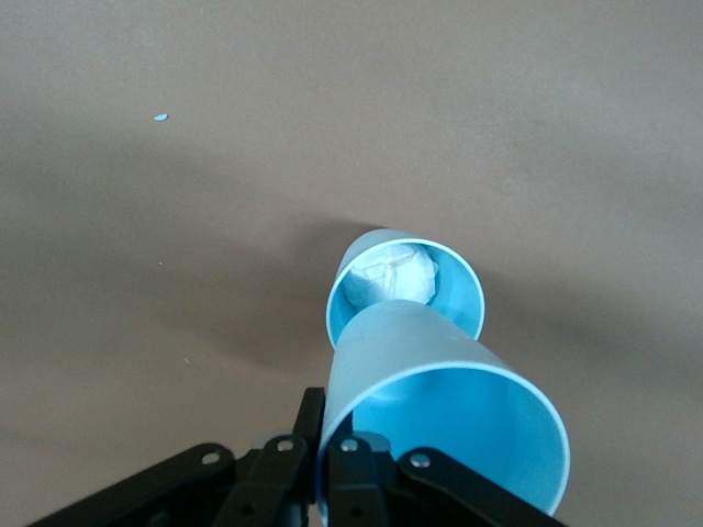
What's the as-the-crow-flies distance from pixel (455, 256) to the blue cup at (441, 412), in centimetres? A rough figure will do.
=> 10 centimetres
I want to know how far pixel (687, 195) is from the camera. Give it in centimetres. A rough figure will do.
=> 28 centimetres
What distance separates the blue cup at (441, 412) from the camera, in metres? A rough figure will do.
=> 0.19 metres
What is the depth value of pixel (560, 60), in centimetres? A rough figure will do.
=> 25 centimetres
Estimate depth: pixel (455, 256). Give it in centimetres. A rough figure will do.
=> 26 centimetres
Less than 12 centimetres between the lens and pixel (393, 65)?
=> no
